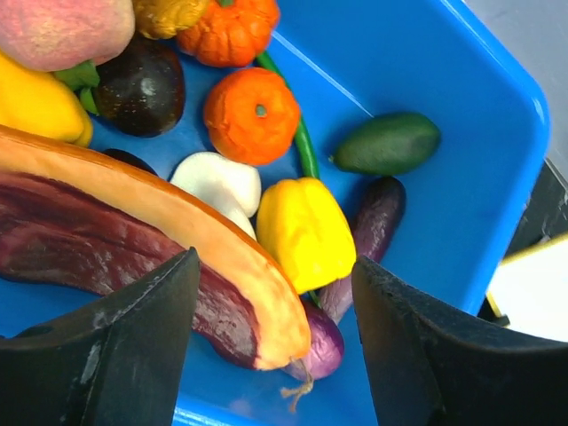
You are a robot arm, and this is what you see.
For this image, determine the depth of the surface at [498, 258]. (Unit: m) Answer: 0.276 m
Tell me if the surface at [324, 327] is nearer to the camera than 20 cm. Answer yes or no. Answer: no
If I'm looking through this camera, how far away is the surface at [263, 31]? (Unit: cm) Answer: 26.6 cm
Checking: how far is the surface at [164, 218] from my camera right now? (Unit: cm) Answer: 21.3 cm
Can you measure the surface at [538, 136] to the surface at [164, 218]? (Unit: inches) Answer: 10.7 in
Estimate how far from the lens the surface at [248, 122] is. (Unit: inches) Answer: 10.6 in
